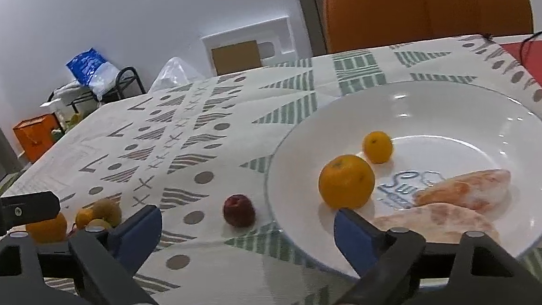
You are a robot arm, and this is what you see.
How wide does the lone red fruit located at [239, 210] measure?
Just about 25 mm.
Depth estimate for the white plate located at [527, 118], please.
The camera is 197 mm from the white plate located at [527, 118].
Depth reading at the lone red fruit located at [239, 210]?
252 mm.
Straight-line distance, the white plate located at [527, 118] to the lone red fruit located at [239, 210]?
Best guess: 230 mm.
